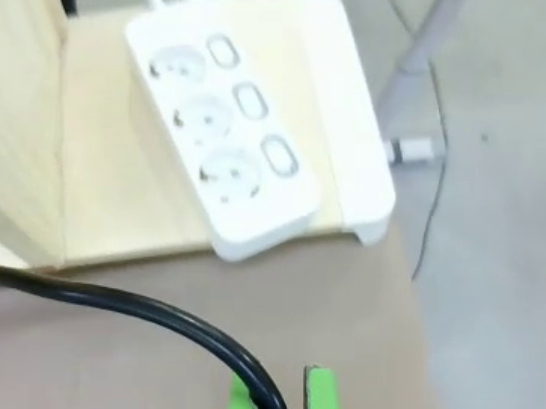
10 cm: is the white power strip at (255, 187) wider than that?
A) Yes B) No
B)
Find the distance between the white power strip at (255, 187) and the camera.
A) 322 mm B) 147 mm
A)
